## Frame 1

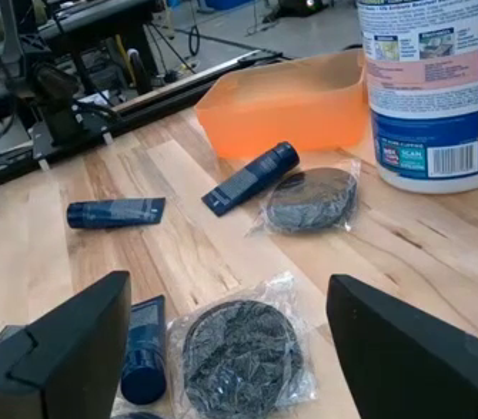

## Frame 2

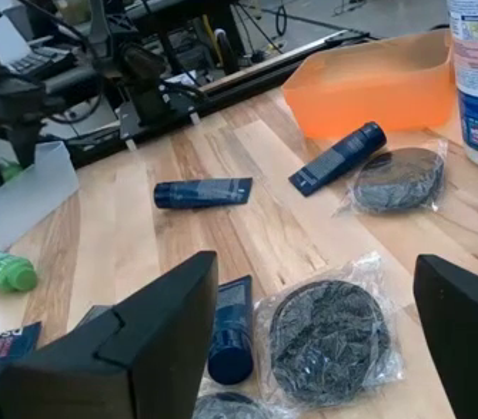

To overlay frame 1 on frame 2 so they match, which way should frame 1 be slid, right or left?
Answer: right
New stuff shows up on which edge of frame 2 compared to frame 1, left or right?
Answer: left
